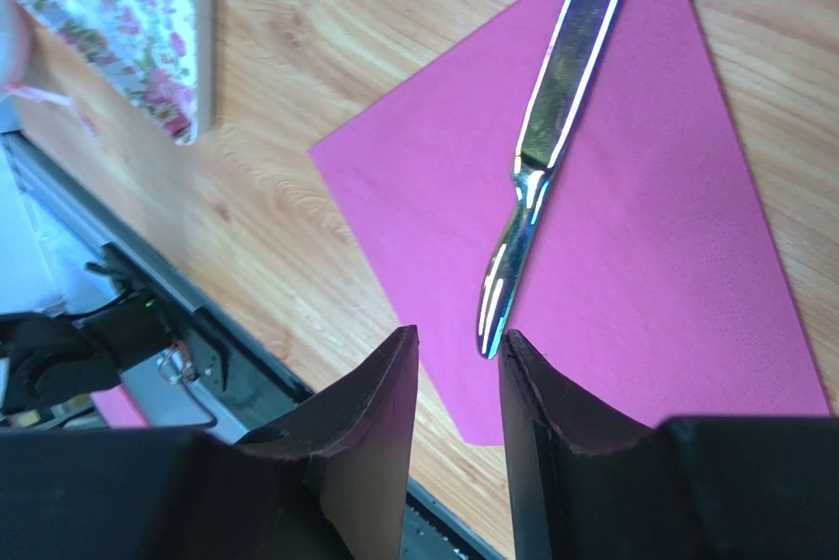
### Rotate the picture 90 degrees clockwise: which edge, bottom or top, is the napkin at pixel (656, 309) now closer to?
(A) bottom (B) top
A

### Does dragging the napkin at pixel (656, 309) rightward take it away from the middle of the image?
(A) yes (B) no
A

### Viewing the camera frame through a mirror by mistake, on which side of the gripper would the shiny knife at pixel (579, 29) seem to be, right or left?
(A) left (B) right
A

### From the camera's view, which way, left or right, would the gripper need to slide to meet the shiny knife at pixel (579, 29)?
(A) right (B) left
A

